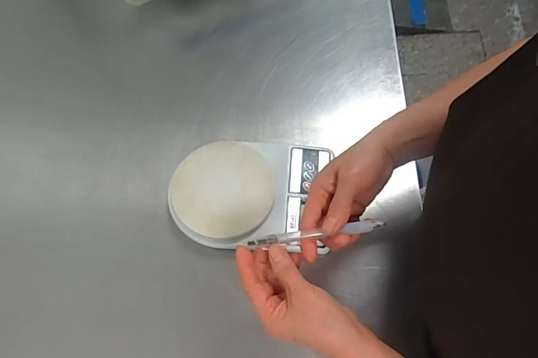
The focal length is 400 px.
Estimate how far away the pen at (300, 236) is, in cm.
40.9
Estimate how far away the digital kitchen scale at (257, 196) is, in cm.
54.2
